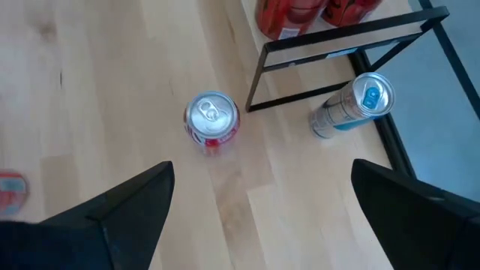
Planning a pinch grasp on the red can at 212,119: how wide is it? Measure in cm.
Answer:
6.0 cm
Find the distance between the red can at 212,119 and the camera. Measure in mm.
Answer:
265 mm
